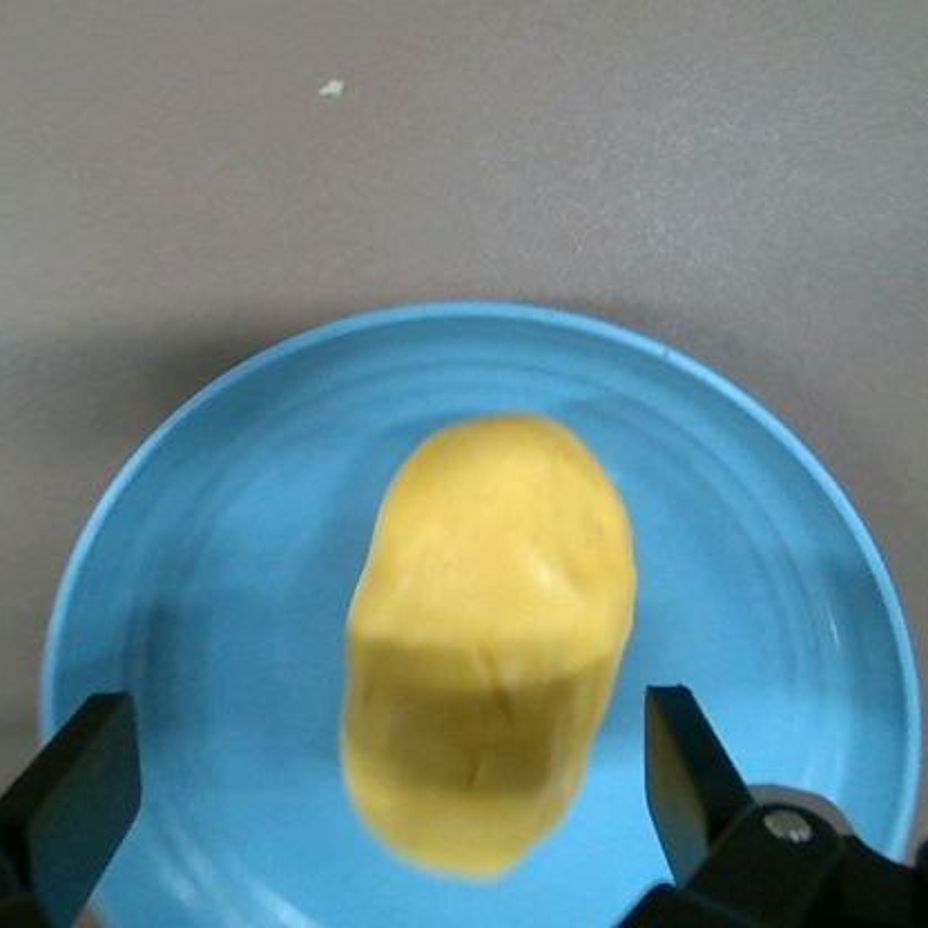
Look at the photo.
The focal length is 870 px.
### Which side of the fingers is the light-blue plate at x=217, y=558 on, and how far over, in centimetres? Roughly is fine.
4 centimetres left

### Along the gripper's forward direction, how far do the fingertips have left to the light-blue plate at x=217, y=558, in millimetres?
46 millimetres

